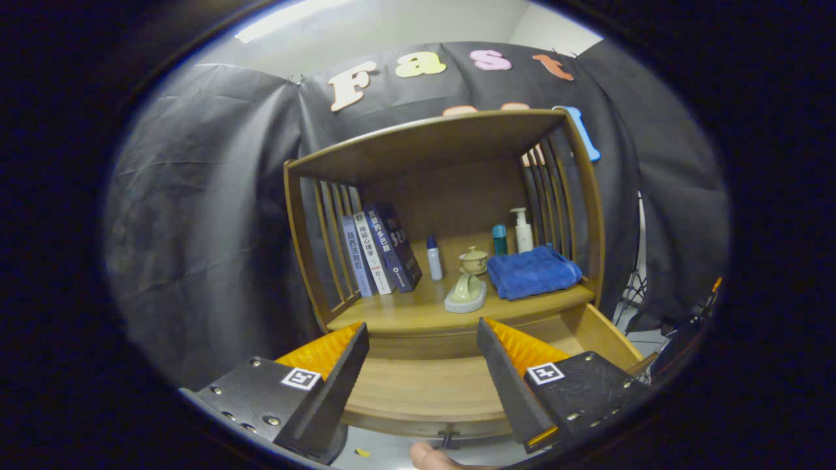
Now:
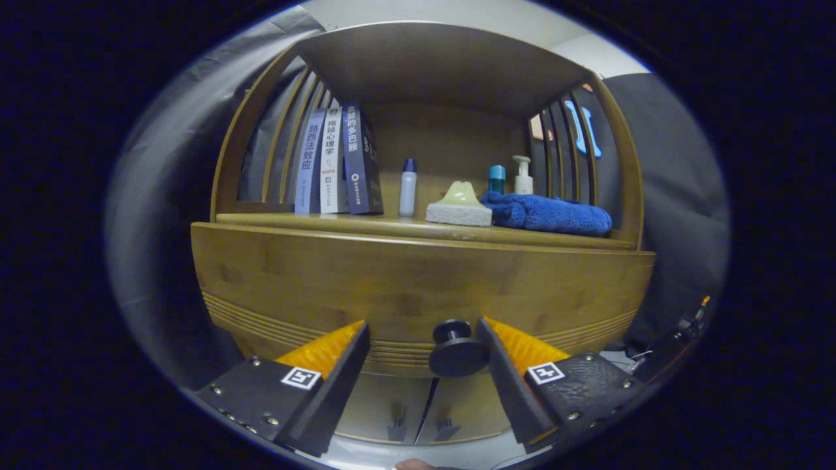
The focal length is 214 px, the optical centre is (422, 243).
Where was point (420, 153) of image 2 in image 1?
[437, 218]
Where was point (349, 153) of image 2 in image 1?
[385, 253]
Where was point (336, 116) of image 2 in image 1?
[362, 222]
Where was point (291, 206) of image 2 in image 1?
[358, 293]
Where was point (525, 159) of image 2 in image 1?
[521, 210]
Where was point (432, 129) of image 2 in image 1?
[440, 196]
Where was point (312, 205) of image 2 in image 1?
[373, 291]
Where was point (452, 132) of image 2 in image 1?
[457, 194]
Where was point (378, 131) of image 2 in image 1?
[398, 210]
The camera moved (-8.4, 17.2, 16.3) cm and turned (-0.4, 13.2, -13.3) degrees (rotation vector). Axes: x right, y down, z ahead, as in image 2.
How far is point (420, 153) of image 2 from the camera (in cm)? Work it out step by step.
In image 1: (437, 218)
Lens distortion: too large to triangulate
Depth ≈ 50.1 cm
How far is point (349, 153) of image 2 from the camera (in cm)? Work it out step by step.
In image 1: (385, 253)
Lens distortion: too large to triangulate
Depth ≈ 33.9 cm
